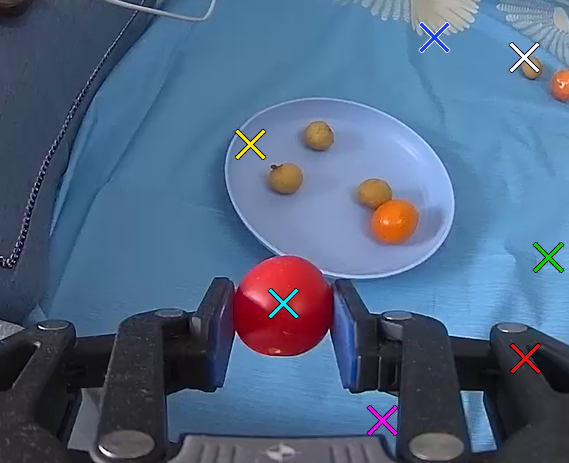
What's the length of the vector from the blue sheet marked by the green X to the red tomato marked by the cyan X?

roughly 37.9 centimeters

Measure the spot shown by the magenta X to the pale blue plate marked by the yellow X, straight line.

Straight line: 25.2 centimeters.

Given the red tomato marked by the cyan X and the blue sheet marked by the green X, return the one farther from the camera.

That would be the blue sheet.

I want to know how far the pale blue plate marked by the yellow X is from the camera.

Estimated at 45.1 centimeters.

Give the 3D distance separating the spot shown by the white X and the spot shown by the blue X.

That's roughly 12.8 centimeters.

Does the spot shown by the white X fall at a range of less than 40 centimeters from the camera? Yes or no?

No

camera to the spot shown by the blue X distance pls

61.4 centimeters from the camera.

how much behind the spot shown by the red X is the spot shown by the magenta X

25.6 centimeters farther.

